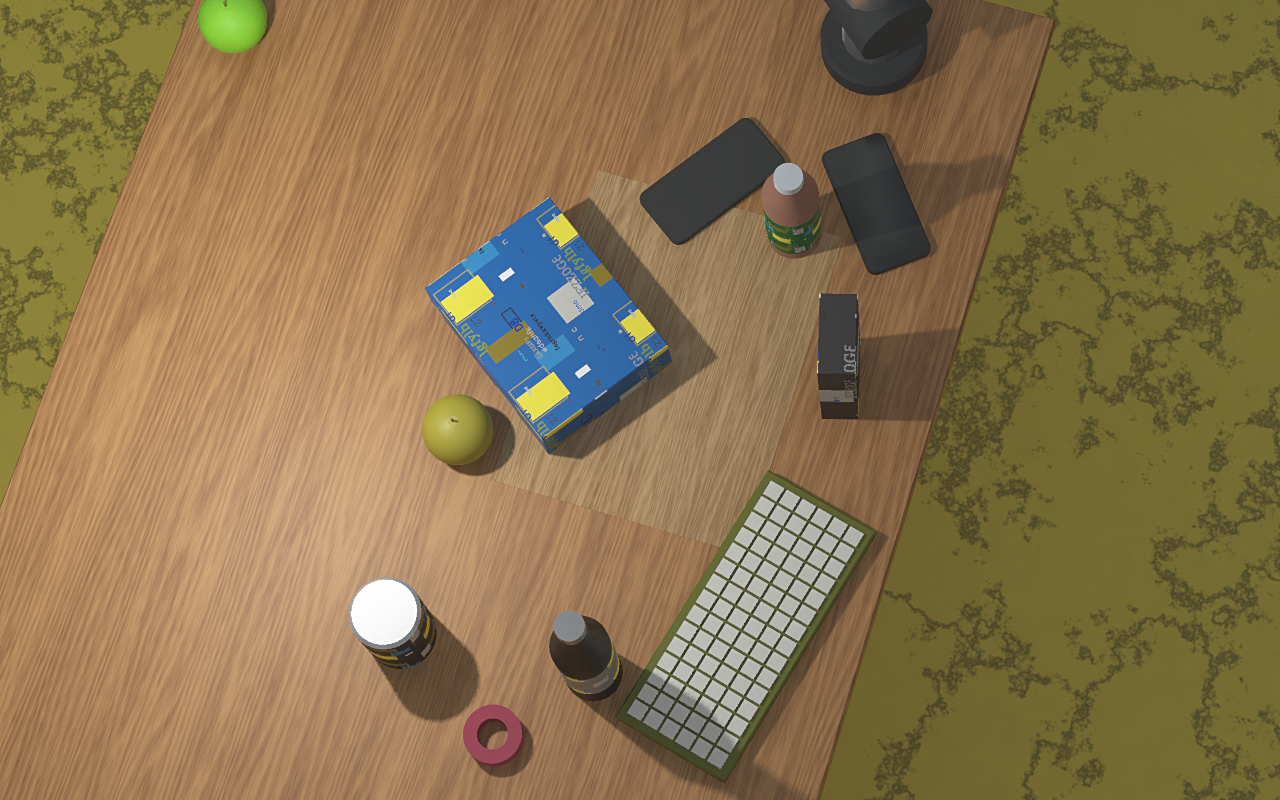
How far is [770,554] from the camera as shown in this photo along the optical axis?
307.3 centimetres

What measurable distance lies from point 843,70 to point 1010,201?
814 mm

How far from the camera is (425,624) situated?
3023 mm

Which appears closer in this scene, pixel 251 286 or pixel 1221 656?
pixel 251 286

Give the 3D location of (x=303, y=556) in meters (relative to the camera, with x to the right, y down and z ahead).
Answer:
(-0.351, 0.163, 3.133)

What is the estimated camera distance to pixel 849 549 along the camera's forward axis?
3.067 meters

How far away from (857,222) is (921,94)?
0.534 ft

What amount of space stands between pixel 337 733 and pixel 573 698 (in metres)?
0.245

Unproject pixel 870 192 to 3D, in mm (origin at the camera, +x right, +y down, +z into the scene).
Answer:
(245, -220, 3182)

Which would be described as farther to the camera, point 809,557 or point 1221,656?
point 1221,656

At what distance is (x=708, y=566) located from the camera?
3.079 metres

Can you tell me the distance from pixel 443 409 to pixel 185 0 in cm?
126.1

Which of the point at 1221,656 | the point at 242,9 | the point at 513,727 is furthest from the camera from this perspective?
the point at 1221,656

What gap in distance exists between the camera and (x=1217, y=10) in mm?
4006

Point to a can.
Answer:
(392, 622)

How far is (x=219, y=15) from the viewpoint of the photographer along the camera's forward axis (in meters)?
3.239

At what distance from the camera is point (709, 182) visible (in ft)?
10.498

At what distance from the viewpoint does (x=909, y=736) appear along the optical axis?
3.771 m

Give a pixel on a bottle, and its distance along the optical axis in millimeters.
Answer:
[792, 211], 3053 millimeters
